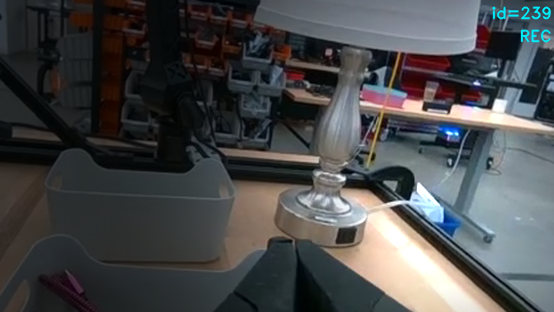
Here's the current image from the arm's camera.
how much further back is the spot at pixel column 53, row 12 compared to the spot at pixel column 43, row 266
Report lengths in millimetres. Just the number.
4104
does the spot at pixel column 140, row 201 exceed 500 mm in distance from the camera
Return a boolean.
False
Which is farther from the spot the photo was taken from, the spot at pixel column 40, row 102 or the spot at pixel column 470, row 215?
spot at pixel column 470, row 215
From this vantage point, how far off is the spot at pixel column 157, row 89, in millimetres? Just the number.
624
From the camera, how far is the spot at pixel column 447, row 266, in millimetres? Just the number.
558
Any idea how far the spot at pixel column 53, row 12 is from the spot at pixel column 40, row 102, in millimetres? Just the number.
4500
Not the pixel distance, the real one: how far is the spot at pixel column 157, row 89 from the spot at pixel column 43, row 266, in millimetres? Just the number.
362
